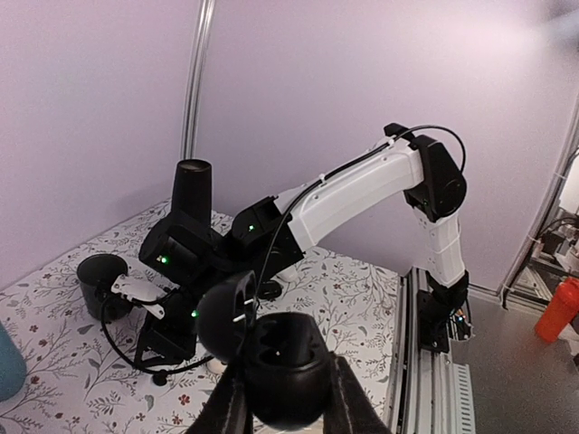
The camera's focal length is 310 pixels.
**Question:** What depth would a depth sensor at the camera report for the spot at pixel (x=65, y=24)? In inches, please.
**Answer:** About 15.4 inches.

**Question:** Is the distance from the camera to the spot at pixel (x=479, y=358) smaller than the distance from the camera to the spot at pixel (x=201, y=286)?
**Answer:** nope

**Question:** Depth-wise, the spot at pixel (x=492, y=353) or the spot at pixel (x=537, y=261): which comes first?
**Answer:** The spot at pixel (x=492, y=353), it seems.

